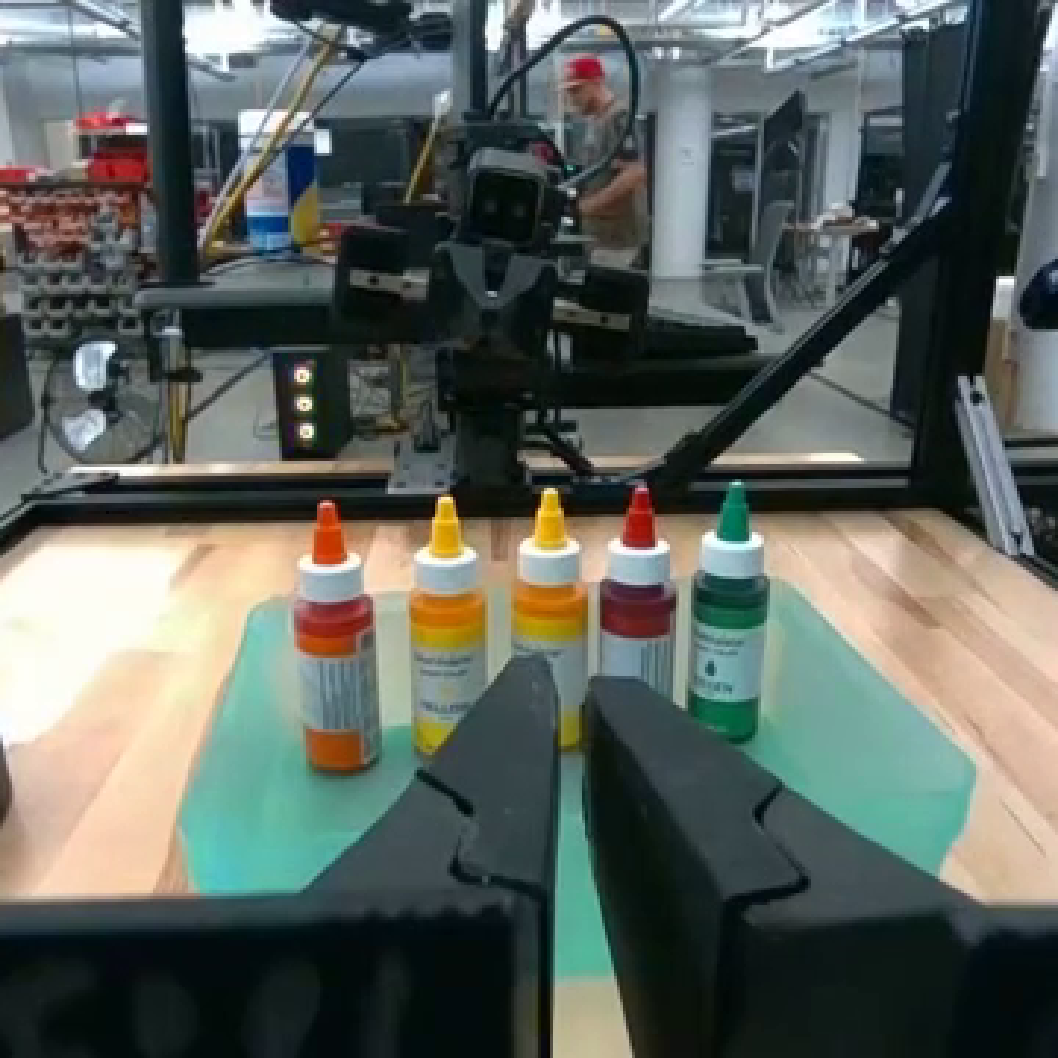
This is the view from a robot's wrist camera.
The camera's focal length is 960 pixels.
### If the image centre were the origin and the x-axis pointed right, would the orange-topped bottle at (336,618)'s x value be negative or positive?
Negative

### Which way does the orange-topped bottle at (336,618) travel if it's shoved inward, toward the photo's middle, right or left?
Right

